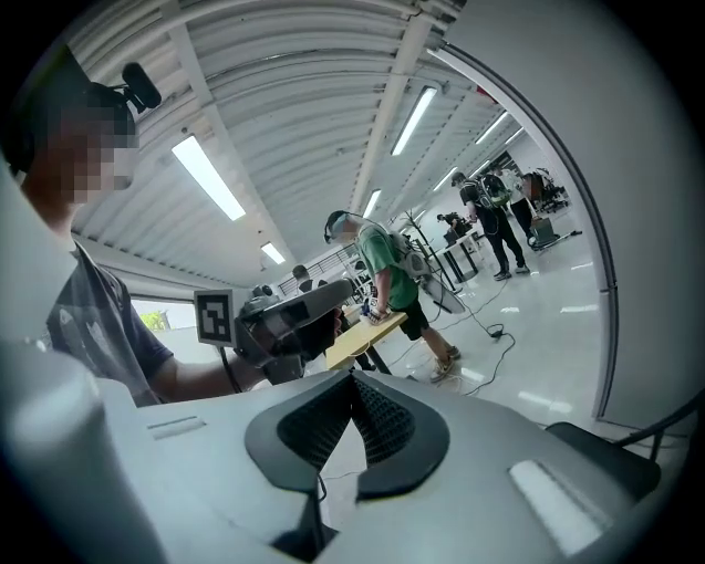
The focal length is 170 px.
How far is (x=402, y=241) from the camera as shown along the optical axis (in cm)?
113.2

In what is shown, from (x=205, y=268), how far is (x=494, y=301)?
4586 millimetres

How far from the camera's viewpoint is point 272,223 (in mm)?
2536

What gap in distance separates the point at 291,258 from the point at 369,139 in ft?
10.718

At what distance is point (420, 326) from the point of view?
3.817 feet

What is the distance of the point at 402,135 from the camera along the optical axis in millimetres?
1859

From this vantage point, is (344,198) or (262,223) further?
(344,198)

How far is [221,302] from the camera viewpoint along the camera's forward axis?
15.3 cm

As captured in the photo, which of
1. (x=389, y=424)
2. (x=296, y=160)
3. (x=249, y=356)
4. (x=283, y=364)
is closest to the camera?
(x=389, y=424)

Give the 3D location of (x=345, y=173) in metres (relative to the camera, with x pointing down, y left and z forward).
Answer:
(-1.879, 0.114, 2.590)

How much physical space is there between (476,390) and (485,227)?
209.3 cm

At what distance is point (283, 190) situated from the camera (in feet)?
7.194

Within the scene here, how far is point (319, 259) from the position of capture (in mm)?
4383

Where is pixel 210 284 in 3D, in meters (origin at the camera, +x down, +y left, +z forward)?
(0.037, 2.960, 2.874)

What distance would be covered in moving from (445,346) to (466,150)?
15.913ft

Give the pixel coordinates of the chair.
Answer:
(604, 450)

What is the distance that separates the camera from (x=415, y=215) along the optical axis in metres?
4.377

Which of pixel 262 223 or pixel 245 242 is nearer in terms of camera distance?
pixel 262 223
